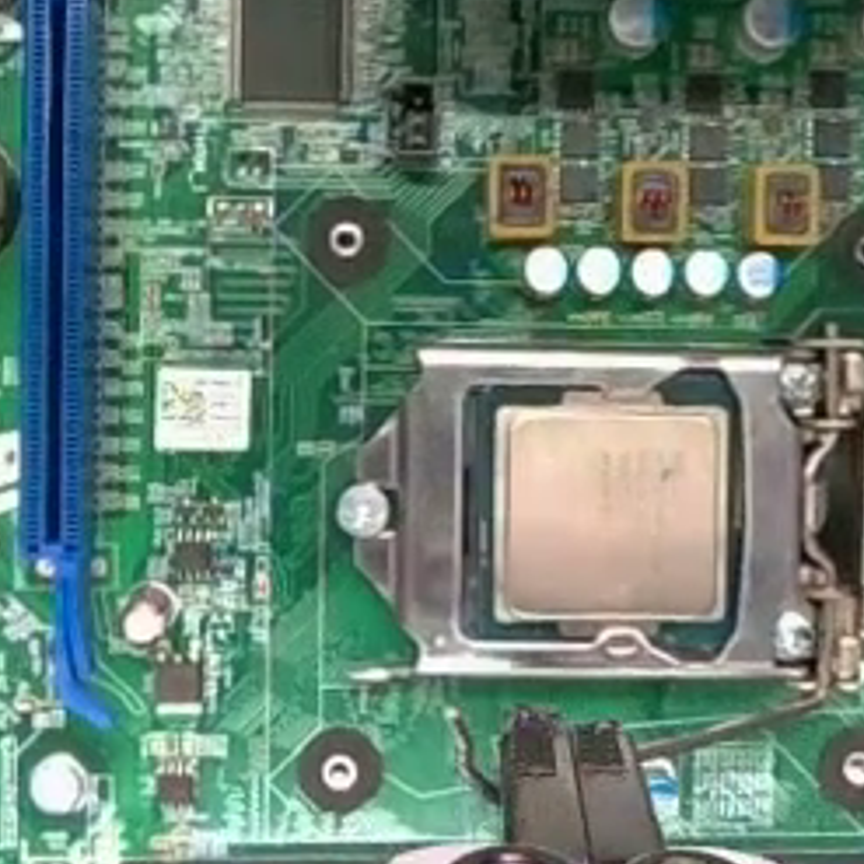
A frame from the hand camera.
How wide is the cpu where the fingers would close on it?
1.3 inches
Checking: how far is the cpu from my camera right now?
7.6 inches
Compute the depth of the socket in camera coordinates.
7.7 inches
